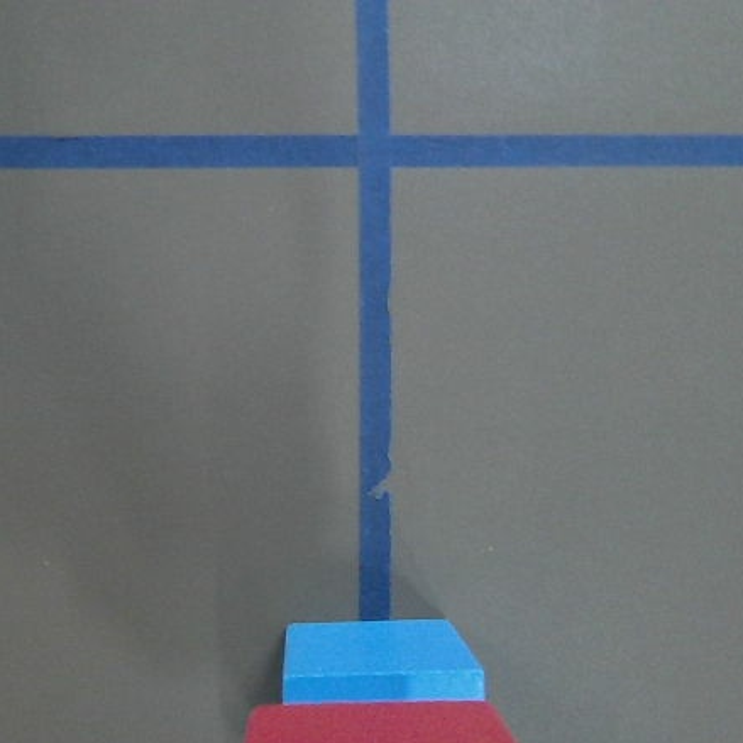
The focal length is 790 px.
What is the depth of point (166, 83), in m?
0.240
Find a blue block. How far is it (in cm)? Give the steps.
Location: (361, 660)
Endpoints: (284, 662), (474, 659)
Span in pixels = √((474 - 284)² + (662 - 659)²) = 190 px
Physical span ≈ 4.9 cm
Distance from the camera = focal length · physical span / span in pixels = 790 · 4.9 / 190 = 20.4 cm
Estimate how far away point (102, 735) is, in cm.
24.1
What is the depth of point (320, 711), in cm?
15.9
